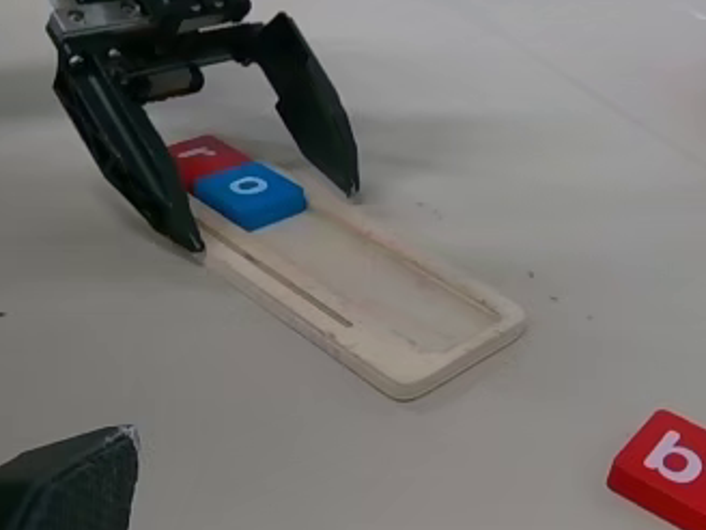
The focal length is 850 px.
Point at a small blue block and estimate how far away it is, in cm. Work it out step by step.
Position in the image: (248, 192)
Endpoints: (213, 208), (293, 182)
Span in the image = sqrt((293 - 213)^2 + (208 - 182)^2) = 84 px
Physical span: about 3.2 cm
Depth = focal length * physical span / span in the image = 850 * 3.2 / 84 = 32.4 cm
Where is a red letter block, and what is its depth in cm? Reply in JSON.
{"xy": [670, 470], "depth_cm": 21.4}
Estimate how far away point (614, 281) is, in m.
0.29
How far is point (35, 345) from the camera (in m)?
0.25
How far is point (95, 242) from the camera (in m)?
0.29
